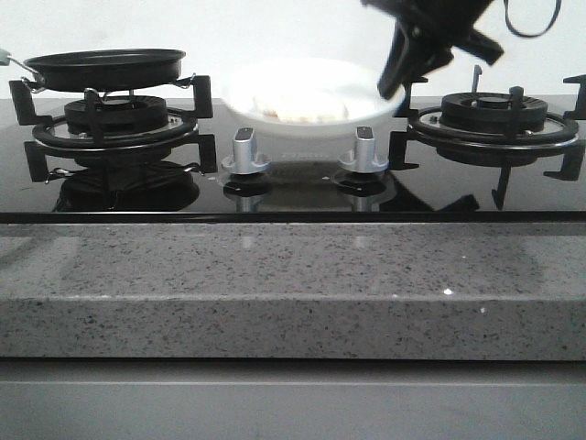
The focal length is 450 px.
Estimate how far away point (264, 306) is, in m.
0.234
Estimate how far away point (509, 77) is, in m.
0.767
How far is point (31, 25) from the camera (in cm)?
75.7
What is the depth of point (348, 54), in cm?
75.8
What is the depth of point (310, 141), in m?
0.815
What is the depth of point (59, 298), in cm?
23.4
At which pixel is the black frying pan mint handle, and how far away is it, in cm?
(119, 69), 43.4 cm
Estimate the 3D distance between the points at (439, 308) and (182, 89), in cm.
67.4
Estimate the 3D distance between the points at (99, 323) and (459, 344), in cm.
19.2
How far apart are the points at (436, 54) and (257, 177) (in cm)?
21.8
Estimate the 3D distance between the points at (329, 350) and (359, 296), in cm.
3.7
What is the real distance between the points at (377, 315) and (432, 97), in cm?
63.9
